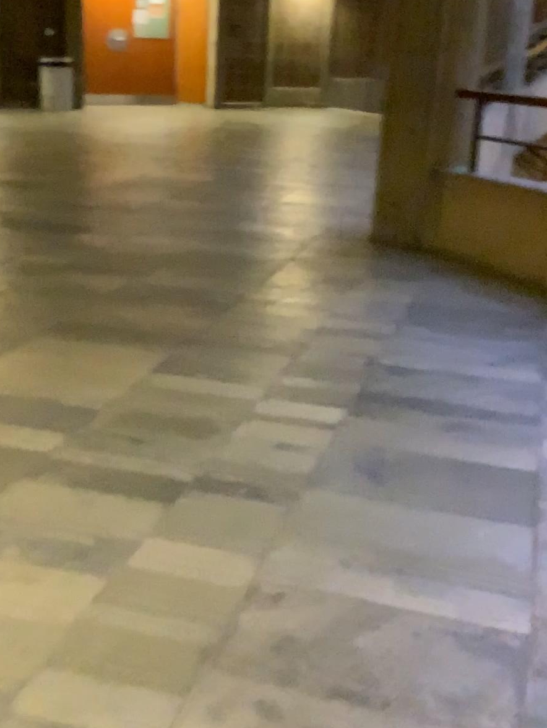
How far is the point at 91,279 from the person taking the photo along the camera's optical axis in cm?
473

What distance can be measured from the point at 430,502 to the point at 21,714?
1.29 meters

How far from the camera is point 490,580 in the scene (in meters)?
2.34

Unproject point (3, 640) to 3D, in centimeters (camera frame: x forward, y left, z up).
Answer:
(200, 55, -56)

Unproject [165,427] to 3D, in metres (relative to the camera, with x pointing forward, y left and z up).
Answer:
(3.10, 0.34, -0.20)

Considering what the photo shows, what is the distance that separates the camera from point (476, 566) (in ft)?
7.85

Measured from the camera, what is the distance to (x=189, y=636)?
6.73 feet

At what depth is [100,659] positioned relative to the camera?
196cm

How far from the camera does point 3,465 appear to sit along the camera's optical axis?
9.13 feet

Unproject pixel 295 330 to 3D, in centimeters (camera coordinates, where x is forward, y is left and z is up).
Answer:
(415, -9, 14)

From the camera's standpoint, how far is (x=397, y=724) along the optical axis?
6.03ft

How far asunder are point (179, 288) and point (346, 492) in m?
2.15

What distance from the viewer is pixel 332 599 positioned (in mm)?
2223

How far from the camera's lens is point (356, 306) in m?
4.55
